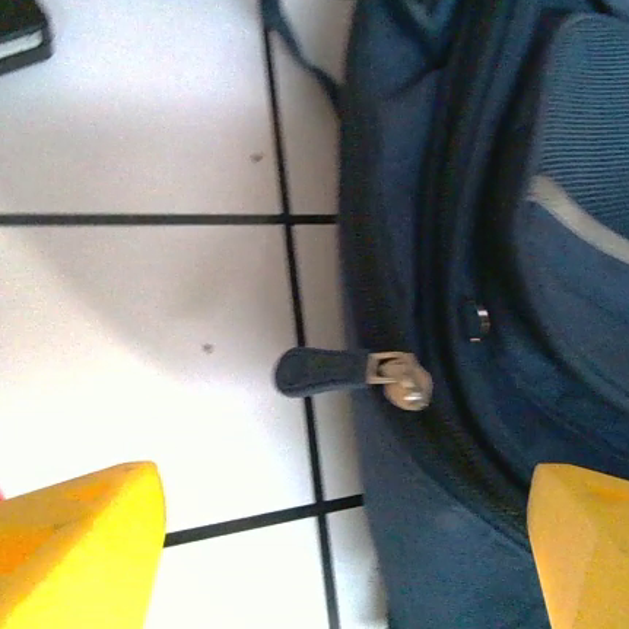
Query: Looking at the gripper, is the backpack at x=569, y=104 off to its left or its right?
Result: right
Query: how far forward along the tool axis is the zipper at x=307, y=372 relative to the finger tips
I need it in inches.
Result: 2.2 in
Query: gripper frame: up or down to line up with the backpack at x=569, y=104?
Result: up
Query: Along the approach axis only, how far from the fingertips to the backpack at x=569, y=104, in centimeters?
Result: 12.7 cm
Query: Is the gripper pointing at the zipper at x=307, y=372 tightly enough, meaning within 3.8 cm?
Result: yes
